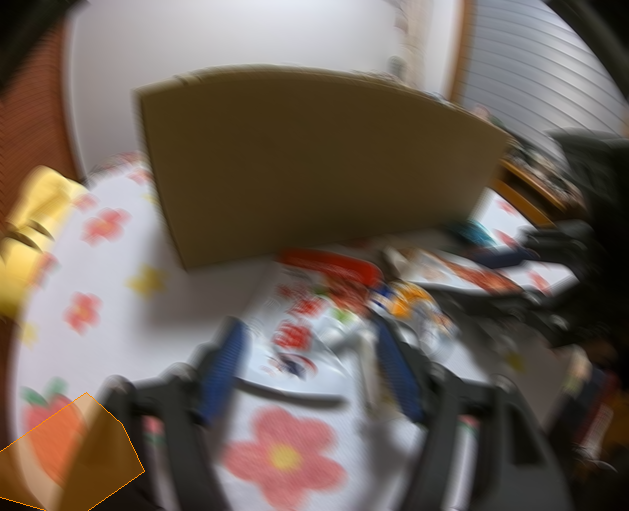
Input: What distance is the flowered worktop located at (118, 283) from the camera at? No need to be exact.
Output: approx. 0.14 m
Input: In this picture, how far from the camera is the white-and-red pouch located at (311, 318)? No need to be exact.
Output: approx. 0.13 m
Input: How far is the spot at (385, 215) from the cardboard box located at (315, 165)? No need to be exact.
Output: approx. 0.08 m
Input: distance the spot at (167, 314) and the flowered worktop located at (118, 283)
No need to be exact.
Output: approx. 0.06 m
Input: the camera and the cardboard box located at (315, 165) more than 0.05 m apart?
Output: yes
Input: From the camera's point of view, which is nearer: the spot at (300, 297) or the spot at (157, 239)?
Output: the spot at (300, 297)
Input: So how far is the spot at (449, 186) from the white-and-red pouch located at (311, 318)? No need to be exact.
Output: approx. 0.16 m
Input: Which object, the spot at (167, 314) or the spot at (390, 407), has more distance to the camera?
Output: the spot at (167, 314)
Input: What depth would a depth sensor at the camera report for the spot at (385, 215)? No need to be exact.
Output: approx. 0.18 m
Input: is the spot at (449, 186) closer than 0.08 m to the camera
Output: no
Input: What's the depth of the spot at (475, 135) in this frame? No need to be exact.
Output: approx. 0.14 m
